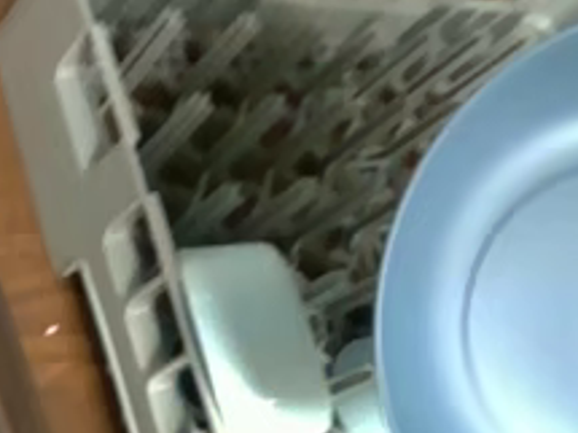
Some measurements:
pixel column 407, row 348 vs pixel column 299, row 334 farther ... Pixel column 299, row 334
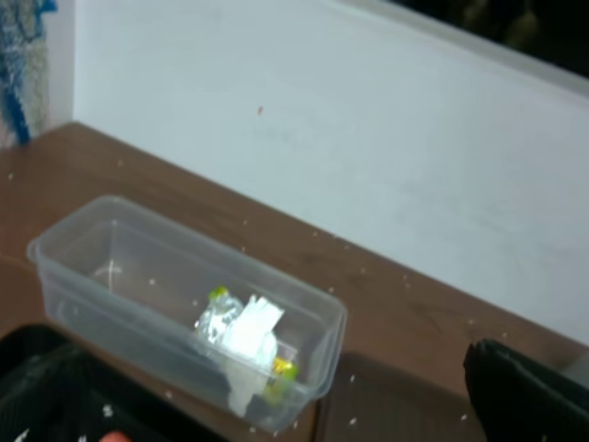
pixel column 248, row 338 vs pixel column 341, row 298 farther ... Pixel column 341, row 298
